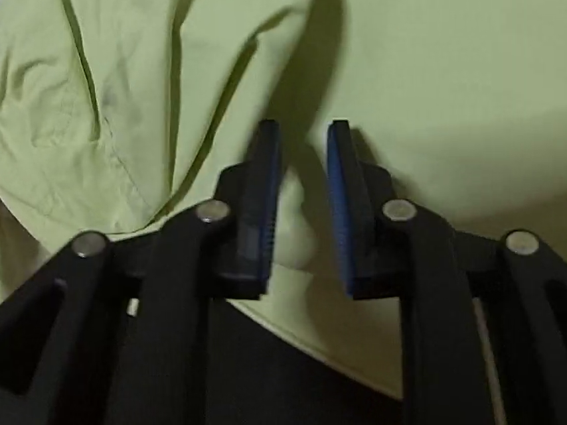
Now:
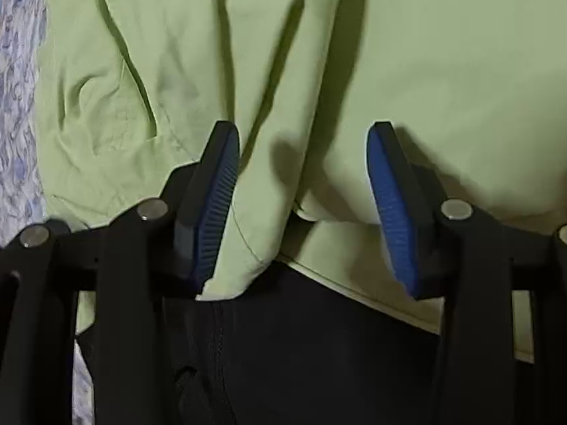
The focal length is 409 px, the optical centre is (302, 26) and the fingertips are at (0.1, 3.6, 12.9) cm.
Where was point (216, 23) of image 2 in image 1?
[170, 45]
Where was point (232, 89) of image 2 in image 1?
[175, 125]
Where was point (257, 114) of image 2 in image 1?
[196, 155]
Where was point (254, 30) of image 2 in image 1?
[205, 63]
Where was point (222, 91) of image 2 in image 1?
[166, 123]
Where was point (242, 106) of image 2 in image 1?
[183, 144]
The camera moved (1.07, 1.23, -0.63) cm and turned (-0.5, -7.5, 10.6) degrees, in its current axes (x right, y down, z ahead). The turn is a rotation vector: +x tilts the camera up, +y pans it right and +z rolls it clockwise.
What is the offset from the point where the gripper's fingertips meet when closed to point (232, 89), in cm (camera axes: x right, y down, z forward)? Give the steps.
Same point in image 1: (175, 125)
Lens distortion: too large to triangulate
Estimated depth ≈ 16.1 cm
Right of the camera = (x - centre x) × depth / focal length = (232 - 302) × 16.1 / 409 = -2.8 cm
Down from the camera = (y - centre y) × depth / focal length = (89 - 26) × 16.1 / 409 = 2.5 cm
Offset = (right, down, depth) - fingertips = (-2.8, 2.5, 16.1) - (0.1, 3.6, 12.9) = (-2.9, -1.1, 3.2) cm
Would the fingertips close on that exact spot? no
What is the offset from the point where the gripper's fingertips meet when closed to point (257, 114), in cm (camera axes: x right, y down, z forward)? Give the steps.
Same point in image 1: (196, 155)
Lens distortion: too large to triangulate
Estimated depth ≈ 15.3 cm
Right of the camera = (x - centre x) × depth / focal length = (257 - 302) × 15.3 / 409 = -1.7 cm
Down from the camera = (y - centre y) × depth / focal length = (114 - 26) × 15.3 / 409 = 3.3 cm
Offset = (right, down, depth) - fingertips = (-1.7, 3.3, 15.3) - (0.1, 3.6, 12.9) = (-1.8, -0.3, 2.4) cm
Would the fingertips close on that exact spot? no
